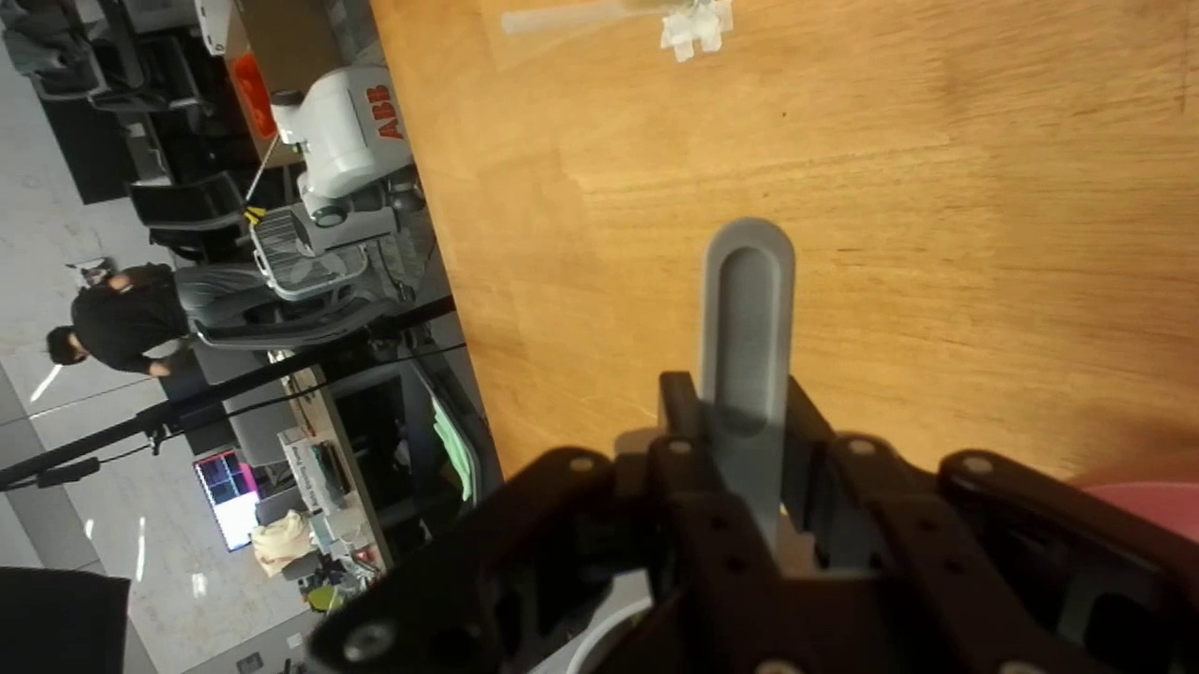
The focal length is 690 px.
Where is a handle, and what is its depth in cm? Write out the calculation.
Position in the image: (750, 300)
Edge pixels: (701, 381), (788, 384)
Apparent size = √((788 - 701)² + (384 - 381)²) = 87 px
Physical size ≈ 1.9 cm
Depth = focal length · physical size / apparent size = 690 · 1.9 / 87 = 15.1 cm
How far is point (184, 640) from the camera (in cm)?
493.3
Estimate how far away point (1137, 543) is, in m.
0.100
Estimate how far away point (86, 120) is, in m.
4.401
